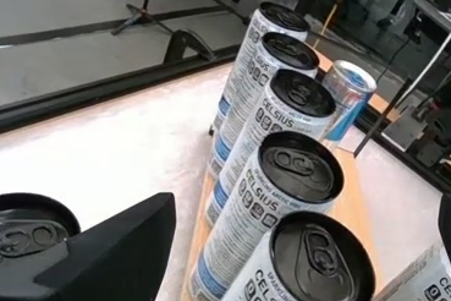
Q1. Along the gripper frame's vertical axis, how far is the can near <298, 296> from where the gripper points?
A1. Down by 0.066m

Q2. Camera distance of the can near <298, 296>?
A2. 0.170m

